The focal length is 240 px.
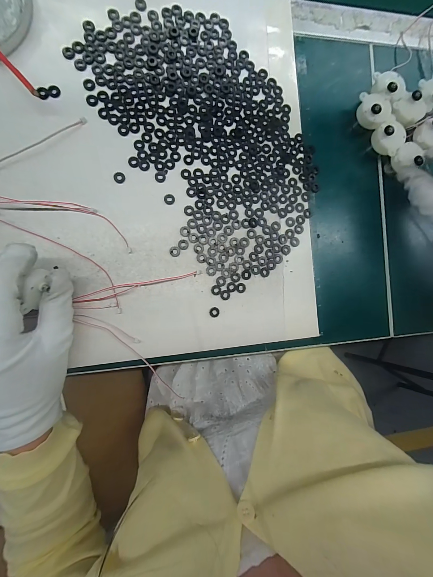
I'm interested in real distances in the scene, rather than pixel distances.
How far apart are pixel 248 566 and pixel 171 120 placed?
0.367 meters

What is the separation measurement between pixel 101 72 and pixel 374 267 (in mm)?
353

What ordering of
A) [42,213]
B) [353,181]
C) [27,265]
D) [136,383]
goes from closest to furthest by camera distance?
[27,265] → [42,213] → [353,181] → [136,383]

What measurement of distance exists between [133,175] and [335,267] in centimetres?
23.7

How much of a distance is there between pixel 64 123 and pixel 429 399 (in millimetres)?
1432

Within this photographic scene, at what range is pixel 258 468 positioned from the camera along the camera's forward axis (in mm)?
192

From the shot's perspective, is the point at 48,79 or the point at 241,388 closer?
the point at 48,79

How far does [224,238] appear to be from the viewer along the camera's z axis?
9.93 inches

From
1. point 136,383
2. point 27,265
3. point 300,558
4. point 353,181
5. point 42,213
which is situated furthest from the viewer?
point 136,383

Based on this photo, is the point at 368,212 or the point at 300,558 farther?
the point at 368,212

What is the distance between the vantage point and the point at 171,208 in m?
0.244

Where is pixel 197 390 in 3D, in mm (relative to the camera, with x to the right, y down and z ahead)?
(-27, 146, 344)

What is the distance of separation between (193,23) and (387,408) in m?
1.459

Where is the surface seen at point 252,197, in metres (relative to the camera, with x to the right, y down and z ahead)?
(0.039, -0.098, 0.258)

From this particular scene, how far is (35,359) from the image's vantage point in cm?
18.3

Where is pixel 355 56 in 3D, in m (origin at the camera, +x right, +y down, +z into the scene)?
(0.163, -0.272, 0.281)

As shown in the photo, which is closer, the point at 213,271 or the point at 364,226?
the point at 213,271

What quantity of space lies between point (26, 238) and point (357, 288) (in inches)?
13.59

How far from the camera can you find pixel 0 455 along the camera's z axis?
0.193 metres

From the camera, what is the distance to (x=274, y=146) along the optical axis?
0.860 ft

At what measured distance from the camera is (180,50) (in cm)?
24.5

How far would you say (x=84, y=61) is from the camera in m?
0.231

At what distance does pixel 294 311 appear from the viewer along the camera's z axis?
0.265 meters
